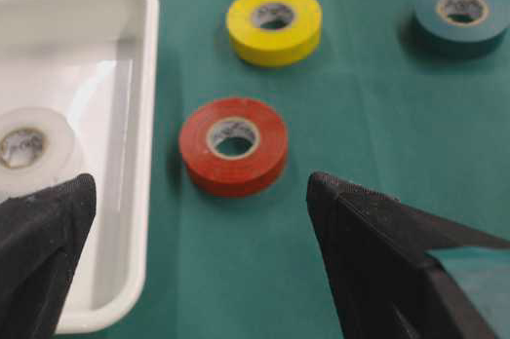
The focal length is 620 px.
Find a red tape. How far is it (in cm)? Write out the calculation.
Location: (224, 175)
Endpoints: (179, 147), (287, 147)
Apparent size = 287 − 179 = 108 px
Physical size ≈ 7.3 cm
Depth = focal length × physical size / apparent size = 620 × 7.3 / 108 = 41.9 cm
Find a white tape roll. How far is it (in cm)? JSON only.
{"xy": [25, 151], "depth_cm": 45.3}
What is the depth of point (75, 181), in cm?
15.2
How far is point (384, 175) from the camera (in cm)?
41.6
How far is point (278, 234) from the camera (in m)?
0.40
